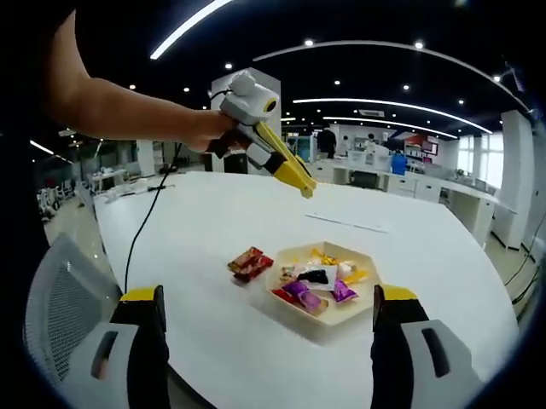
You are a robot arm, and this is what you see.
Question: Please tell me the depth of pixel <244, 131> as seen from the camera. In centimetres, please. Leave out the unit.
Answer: 24.3

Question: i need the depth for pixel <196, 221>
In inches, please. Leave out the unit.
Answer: 23.3

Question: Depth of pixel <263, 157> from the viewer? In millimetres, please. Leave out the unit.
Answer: 249

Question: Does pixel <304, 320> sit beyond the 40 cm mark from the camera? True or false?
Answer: false

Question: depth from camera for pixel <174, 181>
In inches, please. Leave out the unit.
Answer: 55.0

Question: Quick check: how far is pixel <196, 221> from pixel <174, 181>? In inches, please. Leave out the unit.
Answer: 40.6

